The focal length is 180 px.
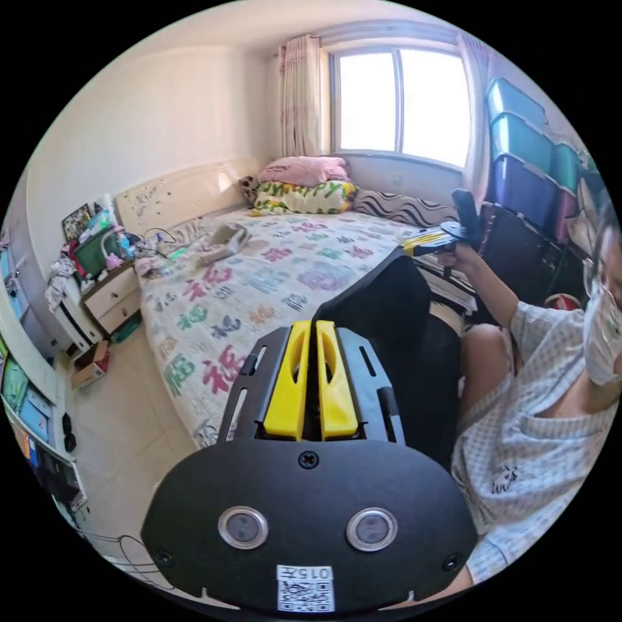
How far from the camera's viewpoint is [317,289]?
0.611 metres

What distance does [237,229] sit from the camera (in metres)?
0.908

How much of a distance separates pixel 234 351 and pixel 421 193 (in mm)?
2013

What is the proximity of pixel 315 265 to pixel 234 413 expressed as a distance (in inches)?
27.97

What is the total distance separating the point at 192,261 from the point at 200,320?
22.81 inches

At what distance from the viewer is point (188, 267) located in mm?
824

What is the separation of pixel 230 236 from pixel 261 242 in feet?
0.614

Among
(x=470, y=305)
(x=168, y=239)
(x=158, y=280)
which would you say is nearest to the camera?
(x=470, y=305)

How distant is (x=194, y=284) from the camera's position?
2.306 feet

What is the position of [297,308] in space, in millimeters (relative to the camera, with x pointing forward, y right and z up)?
(544, -49, 28)

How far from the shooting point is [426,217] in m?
1.207

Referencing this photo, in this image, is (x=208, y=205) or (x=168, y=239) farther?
(x=208, y=205)

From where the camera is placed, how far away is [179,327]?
0.515 meters

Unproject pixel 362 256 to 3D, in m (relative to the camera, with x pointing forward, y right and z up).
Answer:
(0.794, 0.223, 0.278)

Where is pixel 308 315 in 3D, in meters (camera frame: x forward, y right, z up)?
(0.516, -0.015, 0.004)

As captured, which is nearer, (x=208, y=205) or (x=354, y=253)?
(x=354, y=253)

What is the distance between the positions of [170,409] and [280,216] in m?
1.528

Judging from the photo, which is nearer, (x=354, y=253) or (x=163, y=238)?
(x=354, y=253)

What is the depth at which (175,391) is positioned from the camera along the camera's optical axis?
35.9cm

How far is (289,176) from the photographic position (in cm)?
150.9

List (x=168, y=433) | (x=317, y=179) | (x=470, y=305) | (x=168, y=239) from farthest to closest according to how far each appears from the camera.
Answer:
(x=317, y=179) > (x=168, y=239) > (x=470, y=305) > (x=168, y=433)

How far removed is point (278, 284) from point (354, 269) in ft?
1.009

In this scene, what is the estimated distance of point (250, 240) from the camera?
1023 mm
